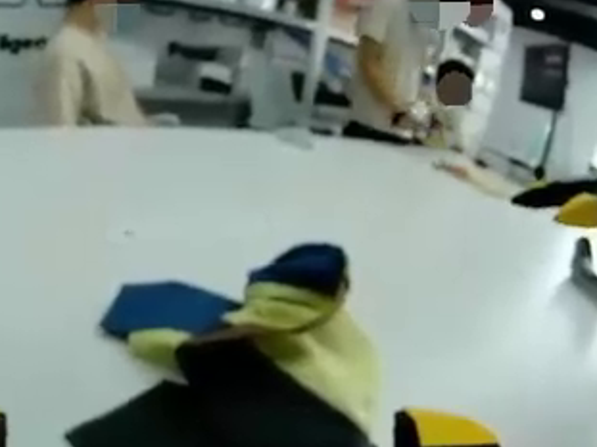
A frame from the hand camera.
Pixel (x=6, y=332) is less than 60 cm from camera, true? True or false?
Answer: true
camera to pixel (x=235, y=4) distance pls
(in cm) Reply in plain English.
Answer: Pixel (x=235, y=4) is at a depth of 209.0 cm.
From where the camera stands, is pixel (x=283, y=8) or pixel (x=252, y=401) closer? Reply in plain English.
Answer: The nearer to the camera, of pixel (x=283, y=8) and pixel (x=252, y=401), is pixel (x=252, y=401).
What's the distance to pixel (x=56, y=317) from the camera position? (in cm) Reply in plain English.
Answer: The distance from the camera to pixel (x=56, y=317) comes out to 33.4 cm.
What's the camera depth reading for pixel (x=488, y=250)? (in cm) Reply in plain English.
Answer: From the lens, pixel (x=488, y=250) is about 80.6 cm away.
